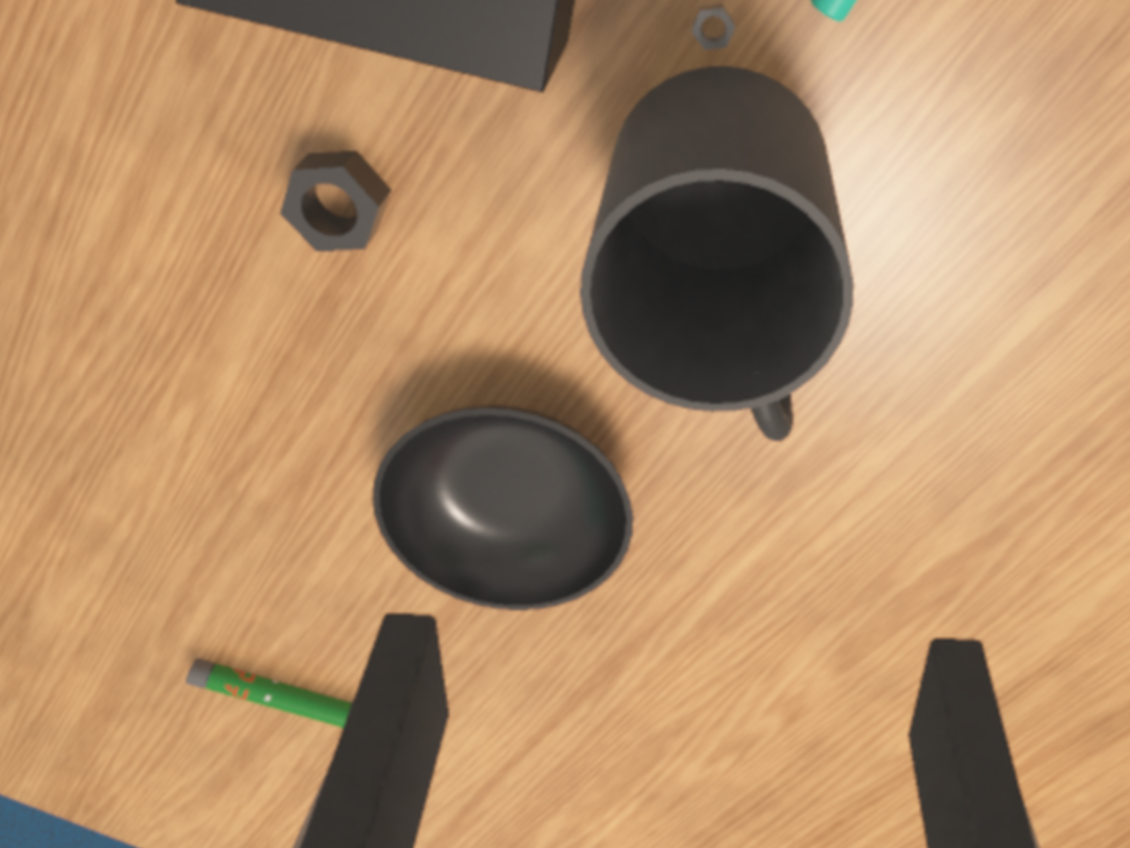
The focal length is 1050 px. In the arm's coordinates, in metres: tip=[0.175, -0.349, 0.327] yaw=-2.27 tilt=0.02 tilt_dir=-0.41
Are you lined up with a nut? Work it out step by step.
Nut: pixel (708, 40)
Going straight down, the gripper lands at: (714, 59)
Error right in the picture ≈ -0.003 m
Error up in the picture ≈ 0.008 m
Picture right, in the arm's axes = (cos(yaw), sin(yaw)) = (cos(-2.27), sin(-2.27)) = (-0.644, -0.765)
Picture up, in the arm's axes = (-sin(yaw), cos(yaw)) = (0.765, -0.644)
Move = error right × picture right + error up × picture up = -0.003 × (-0.644, -0.765) + 0.008 × (0.765, -0.644) = (0.008, -0.003) m
Goal = tip + move = (0.175, -0.349) + (0.008, -0.003) = (0.183, -0.352) m
Distance to move = √(0.008² + (-0.003)²) = 0.009 m
Lined up (within 0.02 m)? 0.009 < 0.02, so yes
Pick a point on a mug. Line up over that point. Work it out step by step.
Mug: pixel (718, 250)
Going straight down, the gripper lands at: (714, 59)
Error right in the picture ≈ 0.005 m
Error up in the picture ≈ -0.070 m
Picture right, in the arm's axes = (cos(yaw), sin(yaw)) = (cos(-2.27), sin(-2.27)) = (-0.644, -0.765)
Picture up, in the arm's axes = (-sin(yaw), cos(yaw)) = (0.765, -0.644)
Move = error right × picture right + error up × picture up = 0.005 × (-0.644, -0.765) + (-0.070) × (0.765, -0.644) = (-0.057, 0.041) m
Goal = tip + move = (0.175, -0.349) + (-0.057, 0.041) = (0.118, -0.308) m
Distance to move = √((-0.057)² + 0.041²) = 0.070 m
Lined up before moving (within 0.02 m)? 0.070 ≥ 0.02, so no
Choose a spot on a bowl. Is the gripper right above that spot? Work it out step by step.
Bowl: pixel (504, 508)
Going straight down, the gripper lands at: (714, 59)
Error right in the picture ≈ -0.083 m
Error up in the picture ≈ -0.203 m
Picture right, in the arm's axes = (cos(yaw), sin(yaw)) = (cos(-2.27), sin(-2.27)) = (-0.644, -0.765)
Picture up, in the arm's axes = (-sin(yaw), cos(yaw)) = (0.765, -0.644)
Move = error right × picture right + error up × picture up = -0.083 × (-0.644, -0.765) + (-0.203) × (0.765, -0.644) = (-0.102, 0.194) m
Goal = tip + move = (0.175, -0.349) + (-0.102, 0.194) = (0.073, -0.155) m
Distance to move = √((-0.102)² + 0.194²) = 0.219 m
Lined up (within 0.02 m)? 0.219 ≥ 0.02, so no
